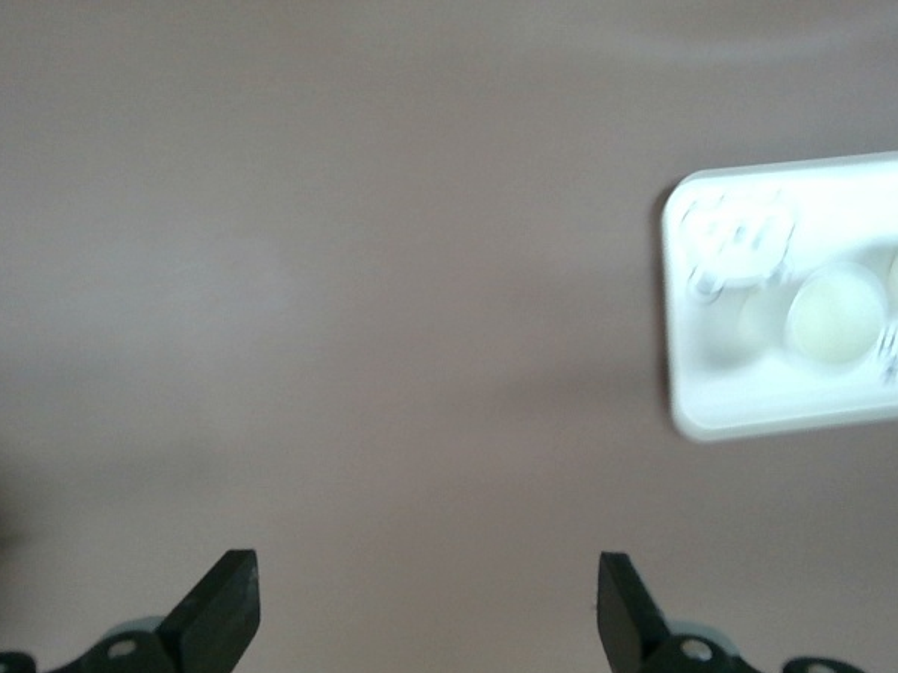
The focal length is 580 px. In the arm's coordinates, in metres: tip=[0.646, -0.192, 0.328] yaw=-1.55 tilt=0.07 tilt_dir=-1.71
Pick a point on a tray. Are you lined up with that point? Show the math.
Tray: at (698, 403)
Where the gripper would land: (424, 400)
Offset right in the picture ≈ 0.239 m
Offset up in the picture ≈ -0.009 m
Picture right, in the arm's axes = (cos(yaw), sin(yaw)) = (cos(-1.55), sin(-1.55)) = (0.021, -1.000)
Picture up, in the arm's axes = (-sin(yaw), cos(yaw)) = (1.000, 0.021)
Move = offset right × picture right + offset up × picture up = 0.239 × (0.021, -1.000) + (-0.009) × (1.000, 0.021) = (-0.004, -0.239) m
Goal = tip + move = (0.646, -0.192) + (-0.004, -0.239) = (0.642, -0.431) m
Distance to move = √((-0.004)² + (-0.239)²) = 0.239 m
Lined up (within 0.02 m)? 0.239 ≥ 0.02, so no
